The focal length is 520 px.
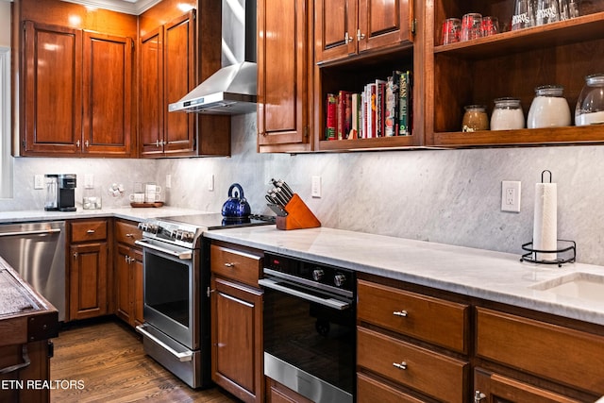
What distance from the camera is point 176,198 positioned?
4.47 m

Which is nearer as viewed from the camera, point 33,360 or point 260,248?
point 33,360

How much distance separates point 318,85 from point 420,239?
906mm

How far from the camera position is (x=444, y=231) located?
237cm

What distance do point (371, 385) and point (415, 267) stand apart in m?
0.46

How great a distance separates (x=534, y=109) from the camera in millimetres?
1801

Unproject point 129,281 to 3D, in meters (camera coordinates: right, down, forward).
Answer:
(-1.25, 0.58, 3.74)

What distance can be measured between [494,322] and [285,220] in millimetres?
1532

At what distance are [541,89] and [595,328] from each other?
89 centimetres

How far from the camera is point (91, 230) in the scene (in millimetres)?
3867

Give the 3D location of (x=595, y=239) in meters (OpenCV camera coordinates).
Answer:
(1.06, 0.14, 1.87)

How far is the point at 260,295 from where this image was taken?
94.5 inches

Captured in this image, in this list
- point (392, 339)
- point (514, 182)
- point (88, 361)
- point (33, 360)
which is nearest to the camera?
point (33, 360)

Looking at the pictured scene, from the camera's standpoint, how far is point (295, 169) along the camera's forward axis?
321 centimetres

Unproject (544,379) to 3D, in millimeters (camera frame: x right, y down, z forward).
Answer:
(637, 470, 1360)

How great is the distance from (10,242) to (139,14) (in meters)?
2.12

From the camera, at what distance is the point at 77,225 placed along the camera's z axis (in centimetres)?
381

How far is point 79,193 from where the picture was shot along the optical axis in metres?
4.40

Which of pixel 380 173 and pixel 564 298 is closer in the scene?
pixel 564 298

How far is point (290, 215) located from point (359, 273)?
3.29 feet

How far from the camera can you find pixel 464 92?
2156mm

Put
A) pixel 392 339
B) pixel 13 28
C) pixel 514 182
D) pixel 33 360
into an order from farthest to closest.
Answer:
pixel 13 28 > pixel 514 182 > pixel 392 339 > pixel 33 360

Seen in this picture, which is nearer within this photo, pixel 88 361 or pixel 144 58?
pixel 88 361
